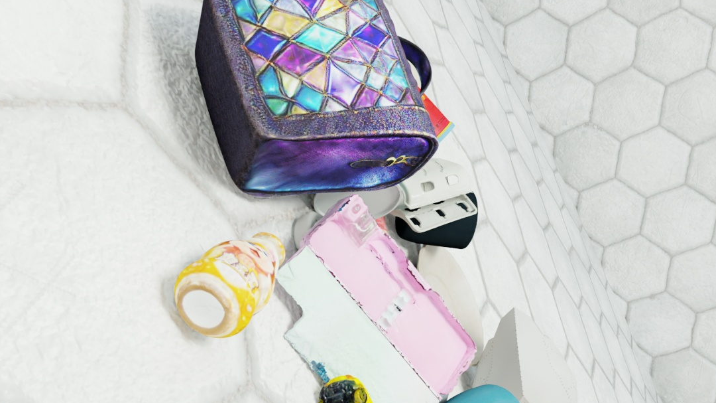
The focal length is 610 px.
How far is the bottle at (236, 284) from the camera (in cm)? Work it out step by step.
Edge pixels: (174, 284), (275, 284)
True size ≈ 8.0 cm
Size in pixels = 275 − 174 = 101 px
Distance = focal length × true size ÷ size in pixels = 610 × 8.0 ÷ 101 = 48.3 cm
